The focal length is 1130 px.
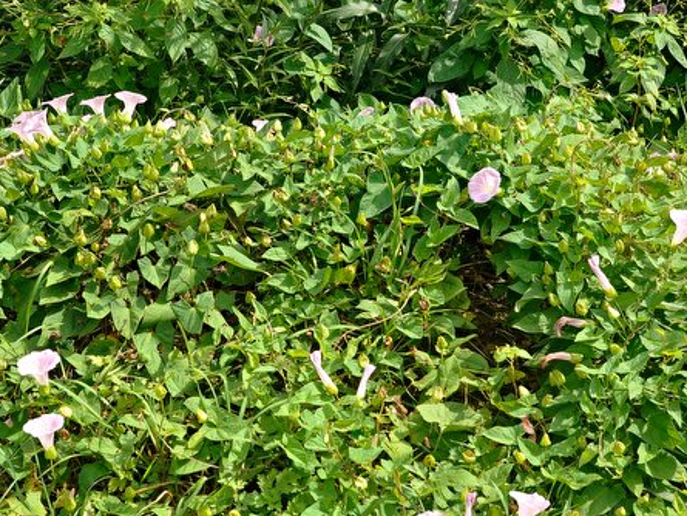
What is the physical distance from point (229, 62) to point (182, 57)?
0.49 ft

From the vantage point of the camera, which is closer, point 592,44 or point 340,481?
point 340,481

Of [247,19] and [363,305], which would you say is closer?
[363,305]

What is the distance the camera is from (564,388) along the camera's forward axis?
2.35m

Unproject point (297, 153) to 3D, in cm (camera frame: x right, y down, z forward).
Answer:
(-11, -24, 263)

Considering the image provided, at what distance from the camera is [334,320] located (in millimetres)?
2469

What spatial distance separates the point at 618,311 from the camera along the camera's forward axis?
2388 millimetres

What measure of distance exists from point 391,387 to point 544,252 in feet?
1.47

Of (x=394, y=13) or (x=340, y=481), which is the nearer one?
(x=340, y=481)

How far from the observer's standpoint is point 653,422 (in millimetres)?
2279

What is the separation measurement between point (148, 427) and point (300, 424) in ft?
1.01

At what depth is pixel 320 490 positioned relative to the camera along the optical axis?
2151 millimetres

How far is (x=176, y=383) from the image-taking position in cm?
232

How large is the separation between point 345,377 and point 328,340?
88 mm

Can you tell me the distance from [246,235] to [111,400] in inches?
19.6

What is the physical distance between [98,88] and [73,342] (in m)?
0.92

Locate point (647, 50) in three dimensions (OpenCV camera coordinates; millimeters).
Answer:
(913, -621, 3433)

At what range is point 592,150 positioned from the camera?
265cm

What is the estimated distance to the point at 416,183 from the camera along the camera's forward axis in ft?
8.50

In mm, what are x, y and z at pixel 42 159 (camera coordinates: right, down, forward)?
(-674, -218, 2536)

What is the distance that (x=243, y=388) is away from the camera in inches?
92.2
